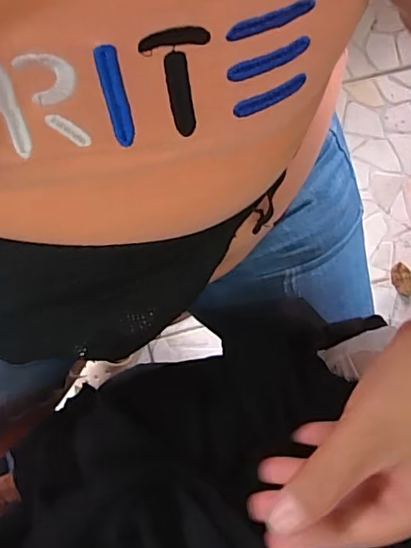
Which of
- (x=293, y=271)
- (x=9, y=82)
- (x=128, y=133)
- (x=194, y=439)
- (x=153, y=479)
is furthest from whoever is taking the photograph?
(x=293, y=271)

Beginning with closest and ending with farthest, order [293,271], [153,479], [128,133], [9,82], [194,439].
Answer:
[9,82]
[128,133]
[153,479]
[194,439]
[293,271]

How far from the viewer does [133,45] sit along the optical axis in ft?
0.55

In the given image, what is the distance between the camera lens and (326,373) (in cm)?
32.3

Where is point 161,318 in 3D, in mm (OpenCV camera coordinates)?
(-31, 30, 354)

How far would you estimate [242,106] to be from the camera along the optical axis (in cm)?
20.0

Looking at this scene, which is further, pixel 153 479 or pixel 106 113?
pixel 153 479

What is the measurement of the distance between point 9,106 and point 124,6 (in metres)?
0.06

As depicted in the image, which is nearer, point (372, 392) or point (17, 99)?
point (17, 99)

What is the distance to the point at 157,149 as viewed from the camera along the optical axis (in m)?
0.21

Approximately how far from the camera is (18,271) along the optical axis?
0.31 meters

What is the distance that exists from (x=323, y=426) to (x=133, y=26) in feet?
0.67

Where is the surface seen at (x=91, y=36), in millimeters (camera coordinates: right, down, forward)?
(-37, -77, 164)

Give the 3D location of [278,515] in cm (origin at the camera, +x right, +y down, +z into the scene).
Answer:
(2.9, 9.7, 20.6)

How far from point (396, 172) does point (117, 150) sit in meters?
0.97

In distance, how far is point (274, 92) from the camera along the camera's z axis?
202mm

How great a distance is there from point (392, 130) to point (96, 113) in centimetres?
101.5

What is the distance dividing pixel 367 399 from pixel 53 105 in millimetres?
167

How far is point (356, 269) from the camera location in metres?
0.50

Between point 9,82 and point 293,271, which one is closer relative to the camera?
point 9,82

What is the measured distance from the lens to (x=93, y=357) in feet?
1.17

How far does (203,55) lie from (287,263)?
30.2cm

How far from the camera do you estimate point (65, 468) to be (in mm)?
290
